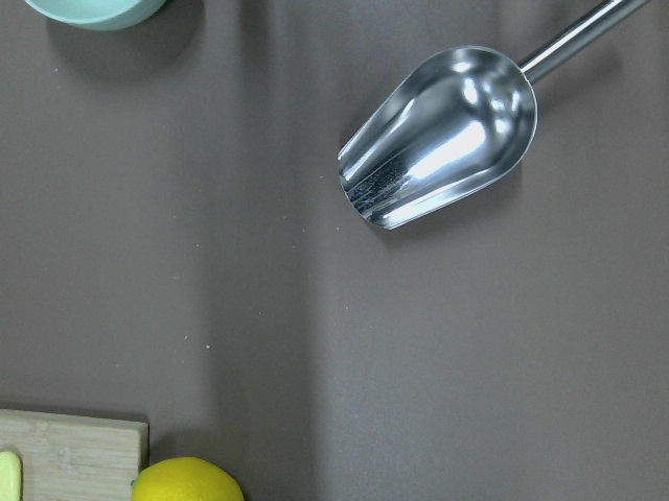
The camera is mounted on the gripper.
In camera coordinates, point (139, 271) has a depth of 39.8 cm.
The segment joining point (69, 90) and the metal scoop @ (444, 137) has a length of 30.8 cm.
Point (139, 271) lies at a distance from point (414, 156) of about 24.0 cm.
The camera is separated from the metal scoop @ (444, 137) by 34.7 cm.
The picture puts point (348, 58) at a depth of 37.9 cm.
Looking through the camera, point (602, 453) is about 36.9 cm away.
